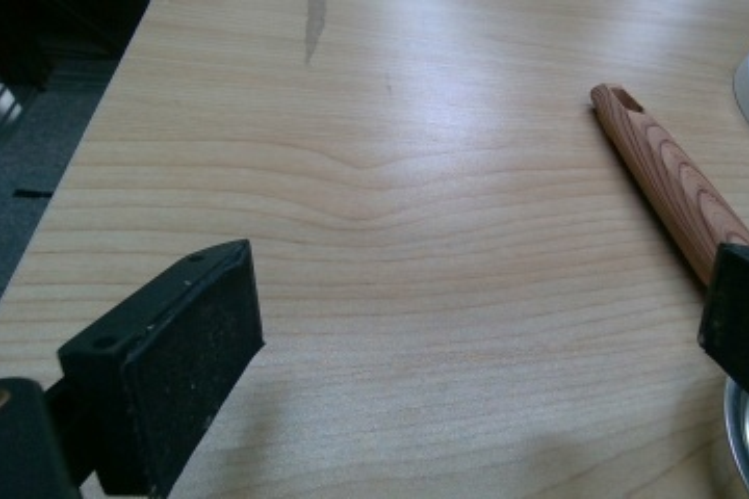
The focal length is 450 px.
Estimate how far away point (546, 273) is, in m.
0.14
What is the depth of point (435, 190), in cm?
16.0
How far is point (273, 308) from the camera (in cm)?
12.2
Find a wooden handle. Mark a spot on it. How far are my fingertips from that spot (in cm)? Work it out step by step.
Where the fingertips would meet: pixel (471, 279), depth: about 11.4 cm
Wooden handle: pixel (704, 223), depth: about 14.9 cm
Ahead = object depth - fingertip depth = 14.9 - 11.4 = 3.5 cm
Right of the fingertips: about 8.0 cm
Down from the fingertips: about -1.6 cm
Distance = sqrt(ahead^2 + right^2 + down^2) = sqrt(3.5^2 + 8.0^2 + (-1.6)^2) = 8.9 cm
